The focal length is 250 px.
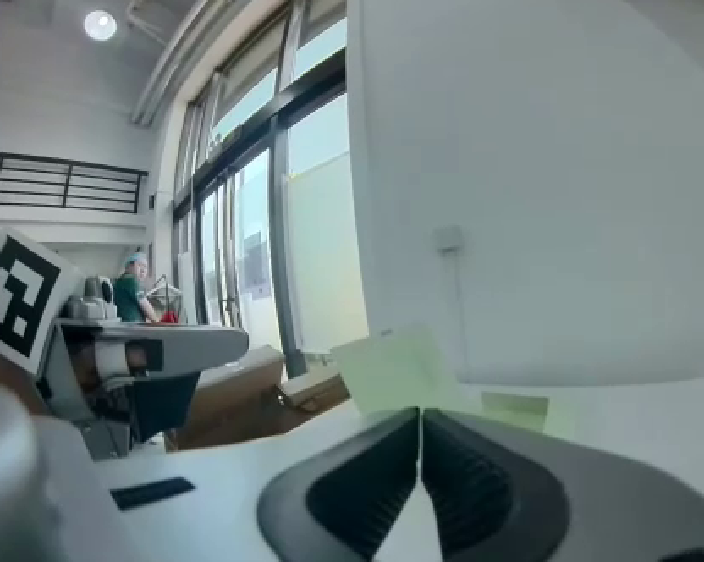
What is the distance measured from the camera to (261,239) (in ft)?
7.00

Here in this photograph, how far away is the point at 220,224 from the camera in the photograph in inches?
104.11

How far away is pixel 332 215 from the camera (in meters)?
1.64

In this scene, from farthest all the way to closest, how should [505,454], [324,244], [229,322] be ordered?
[229,322] > [324,244] > [505,454]

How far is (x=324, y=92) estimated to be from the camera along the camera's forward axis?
171.6 centimetres

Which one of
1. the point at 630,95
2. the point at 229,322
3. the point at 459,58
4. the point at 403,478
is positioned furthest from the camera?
the point at 229,322

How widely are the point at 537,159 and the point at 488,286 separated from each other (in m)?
0.45

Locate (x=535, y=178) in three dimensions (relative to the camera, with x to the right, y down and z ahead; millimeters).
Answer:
(549, -329, 617)

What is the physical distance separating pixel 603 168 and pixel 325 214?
1.50 m

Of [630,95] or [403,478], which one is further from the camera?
[630,95]

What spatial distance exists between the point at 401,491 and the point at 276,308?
1.90 m

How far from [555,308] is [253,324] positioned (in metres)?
2.23

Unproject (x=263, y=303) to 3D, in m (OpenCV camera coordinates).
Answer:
(-0.726, 0.182, 2.113)

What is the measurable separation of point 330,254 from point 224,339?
1.47 metres

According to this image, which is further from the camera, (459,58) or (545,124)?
(459,58)

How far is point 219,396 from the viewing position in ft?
2.62

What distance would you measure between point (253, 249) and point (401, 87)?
174.7cm

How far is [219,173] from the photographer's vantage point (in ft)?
8.92

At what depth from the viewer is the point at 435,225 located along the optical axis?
84.3 cm

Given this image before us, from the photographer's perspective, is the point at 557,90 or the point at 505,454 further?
the point at 557,90

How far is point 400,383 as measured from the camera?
509 millimetres

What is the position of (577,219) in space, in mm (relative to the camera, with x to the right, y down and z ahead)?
(642, -190, 538)

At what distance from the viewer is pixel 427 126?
0.86 meters
